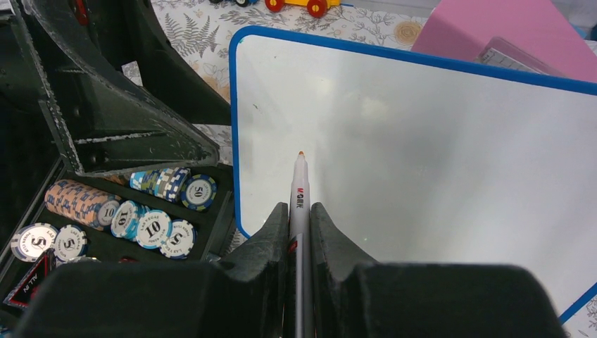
<question>How much more distant from the viewpoint is the surface at (60, 246) than the surface at (265, 299)?</question>
<answer>about 25.6 cm</answer>
<question>How much more distant from the viewpoint is the surface at (462, 27) than the surface at (198, 310)?</question>
<answer>about 27.3 cm</answer>
<question>How much more distant from the viewpoint is the surface at (120, 52) than the surface at (295, 284)?</question>
<answer>about 11.6 cm</answer>
<question>At what distance from the camera does the surface at (466, 246) appear?</question>
<answer>about 24.3 cm</answer>
<question>how far between the surface at (466, 246) and the surface at (265, 299)</question>
<answer>about 23.0 cm</answer>
<question>need distance the surface at (295, 284) to the surface at (462, 27)</question>
<answer>about 32.4 cm</answer>
<question>Judging from the image, how far is the surface at (198, 310) from the surface at (120, 52)?</question>
<answer>about 23.5 cm</answer>
